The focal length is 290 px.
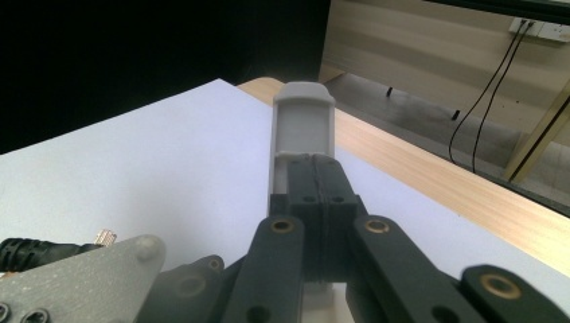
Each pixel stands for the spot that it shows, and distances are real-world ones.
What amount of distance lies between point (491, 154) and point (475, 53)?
0.56 metres

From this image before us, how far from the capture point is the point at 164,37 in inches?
28.21

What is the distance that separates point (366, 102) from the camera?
5.857 feet

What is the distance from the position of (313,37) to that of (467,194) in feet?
3.46

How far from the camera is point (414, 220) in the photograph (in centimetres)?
27.2

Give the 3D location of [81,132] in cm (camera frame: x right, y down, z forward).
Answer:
(-25.9, -3.6, 36.9)

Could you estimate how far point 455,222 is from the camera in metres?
0.27

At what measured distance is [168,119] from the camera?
15.58 inches

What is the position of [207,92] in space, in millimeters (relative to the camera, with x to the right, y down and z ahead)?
(-120, -107, 455)

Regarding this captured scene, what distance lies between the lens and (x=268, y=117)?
0.40m

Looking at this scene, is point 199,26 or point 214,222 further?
point 199,26

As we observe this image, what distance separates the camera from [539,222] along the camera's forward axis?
0.30 metres

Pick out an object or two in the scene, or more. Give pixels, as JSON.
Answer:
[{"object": "grey flip cap", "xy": [304, 127]}]

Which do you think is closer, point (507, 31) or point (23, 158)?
point (23, 158)

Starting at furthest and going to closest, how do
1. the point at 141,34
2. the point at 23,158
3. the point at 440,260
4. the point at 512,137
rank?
the point at 512,137
the point at 141,34
the point at 23,158
the point at 440,260

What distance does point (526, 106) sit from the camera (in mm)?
1111

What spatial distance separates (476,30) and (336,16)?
58.3cm

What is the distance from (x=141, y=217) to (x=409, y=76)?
132.6 cm
